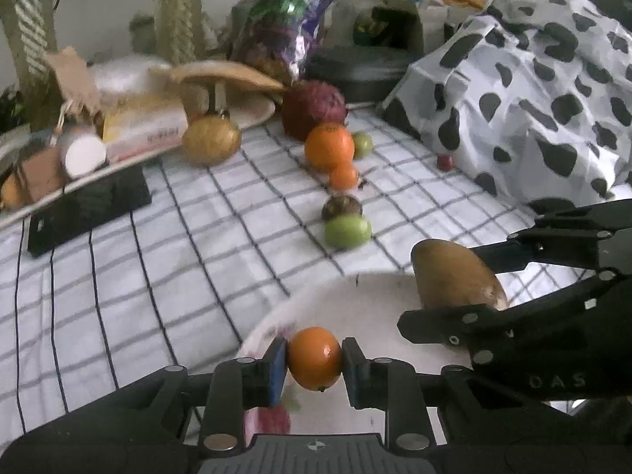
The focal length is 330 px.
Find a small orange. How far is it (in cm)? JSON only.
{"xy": [314, 361], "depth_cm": 13.5}
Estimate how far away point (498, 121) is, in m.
0.358
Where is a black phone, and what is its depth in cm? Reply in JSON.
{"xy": [82, 209], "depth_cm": 26.5}
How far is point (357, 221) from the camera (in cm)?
25.7
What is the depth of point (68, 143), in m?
0.260
